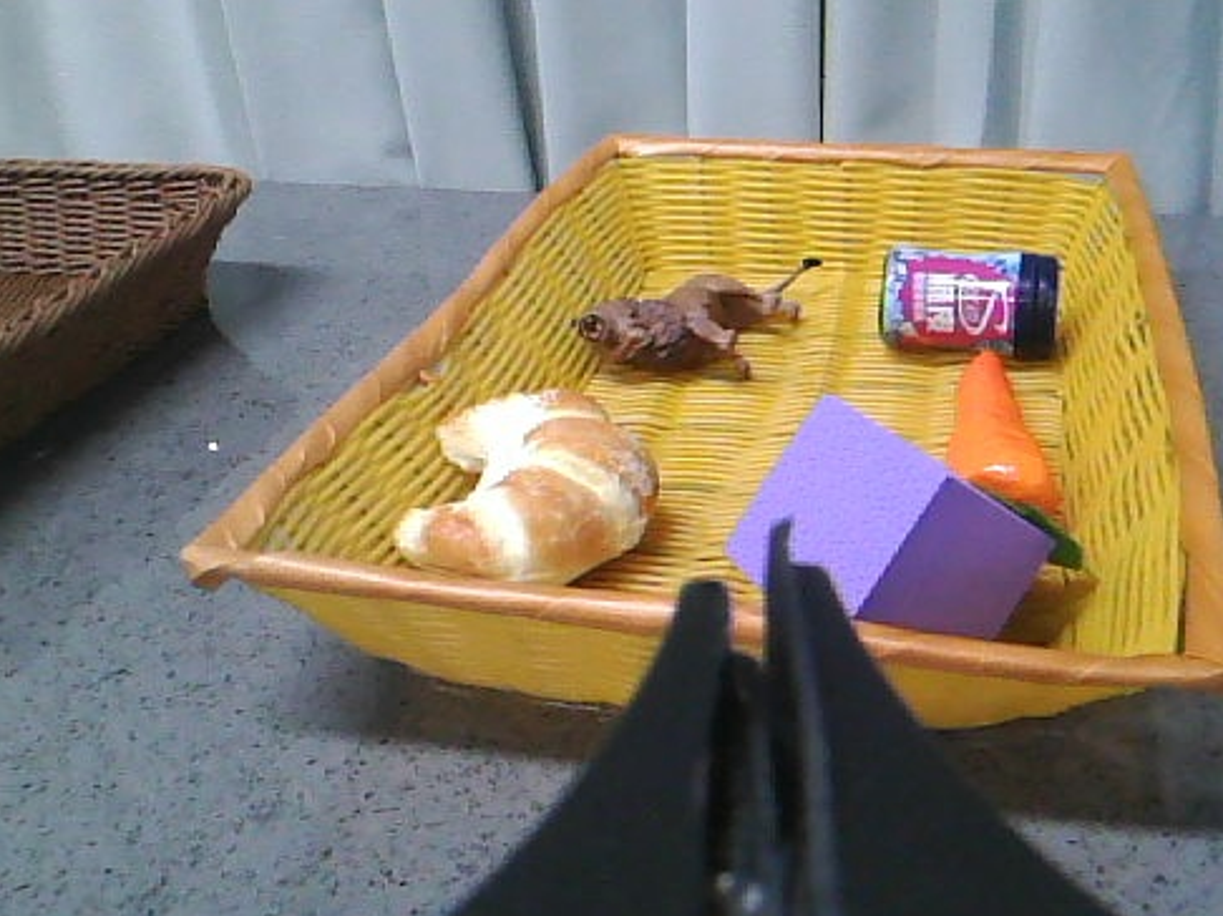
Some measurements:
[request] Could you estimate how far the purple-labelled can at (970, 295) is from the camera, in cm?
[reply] 55.2
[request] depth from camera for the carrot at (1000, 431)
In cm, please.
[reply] 44.7
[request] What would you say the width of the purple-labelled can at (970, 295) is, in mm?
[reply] 44
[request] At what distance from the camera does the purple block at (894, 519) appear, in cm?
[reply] 34.2
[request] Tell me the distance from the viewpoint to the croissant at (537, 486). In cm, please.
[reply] 40.7
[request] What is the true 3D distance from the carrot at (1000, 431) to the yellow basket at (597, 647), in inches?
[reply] 7.0
